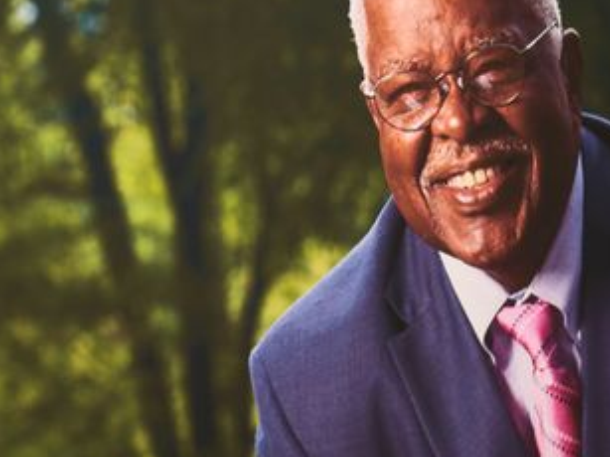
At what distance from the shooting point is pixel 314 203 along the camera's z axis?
2665mm

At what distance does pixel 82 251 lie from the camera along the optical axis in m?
2.53

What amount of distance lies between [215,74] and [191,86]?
4 cm

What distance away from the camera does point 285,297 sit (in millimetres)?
2661

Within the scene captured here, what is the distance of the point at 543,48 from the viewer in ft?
9.07

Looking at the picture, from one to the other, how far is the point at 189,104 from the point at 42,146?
217 mm

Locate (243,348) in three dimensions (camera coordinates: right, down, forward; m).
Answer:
(-0.08, 0.16, 2.63)

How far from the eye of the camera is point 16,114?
8.15ft

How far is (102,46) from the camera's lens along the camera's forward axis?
8.36 ft

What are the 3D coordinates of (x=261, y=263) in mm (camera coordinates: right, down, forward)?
(-59, 47, 2652)

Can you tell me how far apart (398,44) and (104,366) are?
59cm

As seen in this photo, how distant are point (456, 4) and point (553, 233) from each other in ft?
1.17

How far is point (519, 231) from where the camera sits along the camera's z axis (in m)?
2.73

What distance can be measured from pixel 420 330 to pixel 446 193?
0.63ft

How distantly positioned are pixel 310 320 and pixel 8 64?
537 mm

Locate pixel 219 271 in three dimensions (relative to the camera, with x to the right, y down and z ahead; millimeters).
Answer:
(-114, 57, 2629)

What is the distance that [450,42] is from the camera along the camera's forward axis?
2.66 meters

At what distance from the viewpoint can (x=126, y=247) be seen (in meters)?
2.56
